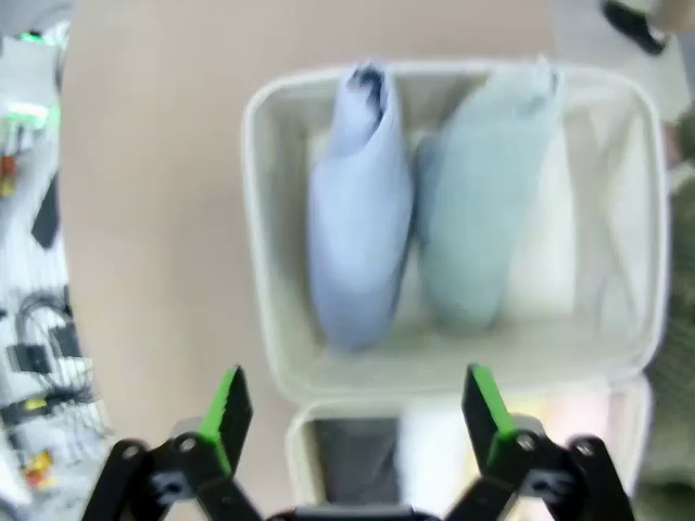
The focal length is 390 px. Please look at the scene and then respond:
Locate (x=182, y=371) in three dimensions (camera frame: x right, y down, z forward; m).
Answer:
(-0.191, 0.117, 0.419)

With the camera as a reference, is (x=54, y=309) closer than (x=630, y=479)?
No

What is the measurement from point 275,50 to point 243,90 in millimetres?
52

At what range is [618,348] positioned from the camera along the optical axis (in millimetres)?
255

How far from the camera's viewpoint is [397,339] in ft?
1.147

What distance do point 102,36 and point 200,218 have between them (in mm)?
292

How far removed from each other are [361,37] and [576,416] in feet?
1.343

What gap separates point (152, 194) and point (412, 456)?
37.2 cm

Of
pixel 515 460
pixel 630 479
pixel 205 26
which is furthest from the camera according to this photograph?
pixel 205 26

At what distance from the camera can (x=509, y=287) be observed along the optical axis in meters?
0.359

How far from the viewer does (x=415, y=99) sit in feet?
0.864

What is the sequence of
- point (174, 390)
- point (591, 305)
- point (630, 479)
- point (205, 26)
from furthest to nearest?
point (174, 390)
point (205, 26)
point (591, 305)
point (630, 479)

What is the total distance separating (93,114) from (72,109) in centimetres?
4.6

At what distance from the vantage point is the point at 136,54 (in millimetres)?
367

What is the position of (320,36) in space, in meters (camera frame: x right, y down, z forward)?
(-0.027, -0.234, 0.345)

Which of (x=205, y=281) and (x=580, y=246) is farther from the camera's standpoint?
(x=205, y=281)

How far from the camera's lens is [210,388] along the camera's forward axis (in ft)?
1.373

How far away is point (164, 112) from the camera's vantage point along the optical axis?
37.4 centimetres

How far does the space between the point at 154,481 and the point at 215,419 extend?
0.027 metres

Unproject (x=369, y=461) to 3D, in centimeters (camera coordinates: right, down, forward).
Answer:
(1.8, 16.0, 30.5)

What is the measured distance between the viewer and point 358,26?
13.36 inches

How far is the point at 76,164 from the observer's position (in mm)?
395

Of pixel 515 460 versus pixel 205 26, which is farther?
pixel 205 26
